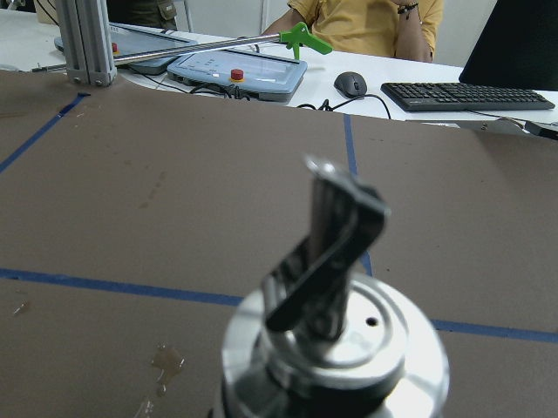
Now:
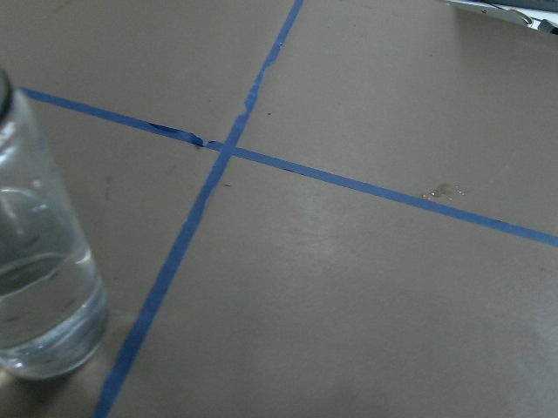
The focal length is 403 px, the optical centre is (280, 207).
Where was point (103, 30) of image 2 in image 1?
[202, 209]
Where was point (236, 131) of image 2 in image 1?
hidden
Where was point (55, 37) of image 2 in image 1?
[163, 225]
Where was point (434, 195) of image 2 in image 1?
out of view
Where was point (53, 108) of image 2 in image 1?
[197, 305]
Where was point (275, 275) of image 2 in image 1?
out of view
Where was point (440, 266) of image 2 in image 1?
out of view
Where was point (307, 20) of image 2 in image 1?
[365, 165]
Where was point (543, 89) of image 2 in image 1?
out of view
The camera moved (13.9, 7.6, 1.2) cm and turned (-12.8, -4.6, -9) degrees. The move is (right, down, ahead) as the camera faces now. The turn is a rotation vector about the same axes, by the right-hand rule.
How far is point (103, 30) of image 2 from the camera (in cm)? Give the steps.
In image 1: (202, 209)
Lens distortion: small
With the camera's turn undone = (202, 209) rotated by (12.8, 4.6, 9) degrees = (241, 108)
Disparity in x = 241 - 103 = 138 px
Pixels from centre = 241 - 280 = -39 px
Depth = (focal length · move right - pixels from centre · move ahead) / disparity = (403 · 13.9 - (-39) · 1.2) / 138 = (5601.7 - (-46.8)) / 138 = 5648.5 / 138 = 40.9 cm
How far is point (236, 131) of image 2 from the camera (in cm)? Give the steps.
In image 1: hidden, so can't triangulate
Depth ≈ 34.7 cm
